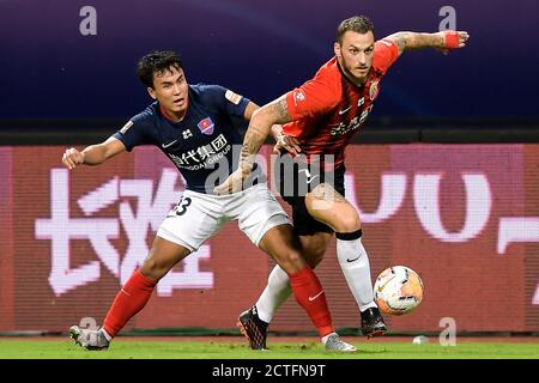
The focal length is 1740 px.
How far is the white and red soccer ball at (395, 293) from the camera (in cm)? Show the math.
Edges: (398, 264), (398, 315)
Real size ≈ 29.7 cm
Size in pixels = 315 - 264 = 51 px
Distance = focal length * real size / size in pixels = 1740 * 29.7 / 51 = 1013.3 cm
